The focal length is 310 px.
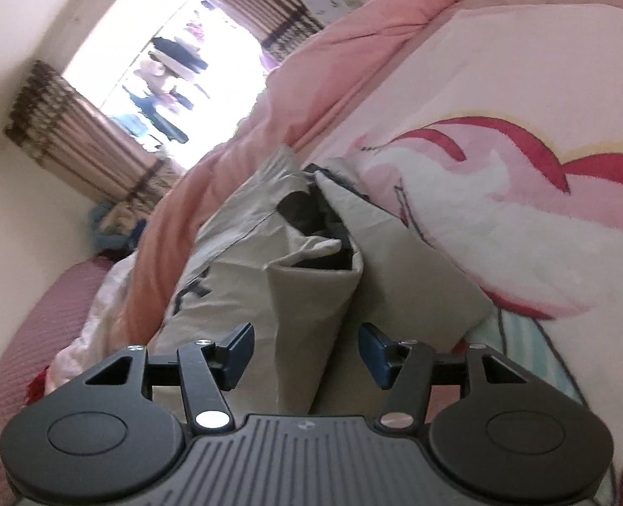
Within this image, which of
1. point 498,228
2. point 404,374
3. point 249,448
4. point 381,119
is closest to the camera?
point 249,448

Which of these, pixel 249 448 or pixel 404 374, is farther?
pixel 404 374

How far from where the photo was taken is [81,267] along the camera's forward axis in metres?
1.795

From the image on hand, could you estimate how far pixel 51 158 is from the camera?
2.017m

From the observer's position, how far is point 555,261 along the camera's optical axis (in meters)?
0.130

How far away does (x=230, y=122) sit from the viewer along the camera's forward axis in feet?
9.283

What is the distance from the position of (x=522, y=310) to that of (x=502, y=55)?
307mm

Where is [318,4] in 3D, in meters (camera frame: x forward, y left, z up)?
(1.766, -0.049, 1.831)

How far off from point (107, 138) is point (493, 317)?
104.10 inches

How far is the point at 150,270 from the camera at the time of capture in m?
0.668

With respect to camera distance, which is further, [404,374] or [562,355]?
[562,355]

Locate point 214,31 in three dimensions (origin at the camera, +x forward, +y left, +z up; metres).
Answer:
(2.283, 0.906, 2.077)

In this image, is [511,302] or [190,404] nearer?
[190,404]

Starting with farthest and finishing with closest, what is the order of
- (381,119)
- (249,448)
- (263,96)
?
1. (263,96)
2. (381,119)
3. (249,448)

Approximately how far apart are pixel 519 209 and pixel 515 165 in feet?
0.137

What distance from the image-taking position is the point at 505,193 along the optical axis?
179mm

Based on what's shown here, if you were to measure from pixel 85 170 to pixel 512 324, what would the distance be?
2883 mm

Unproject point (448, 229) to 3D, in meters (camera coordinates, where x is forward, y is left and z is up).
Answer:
(0.203, -0.095, 0.017)

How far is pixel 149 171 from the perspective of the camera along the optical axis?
6.891 ft

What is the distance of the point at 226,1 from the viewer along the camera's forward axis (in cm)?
173.4

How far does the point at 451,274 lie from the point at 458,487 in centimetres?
12.1

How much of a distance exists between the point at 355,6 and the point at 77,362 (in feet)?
8.498

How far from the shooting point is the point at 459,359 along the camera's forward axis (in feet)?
0.268
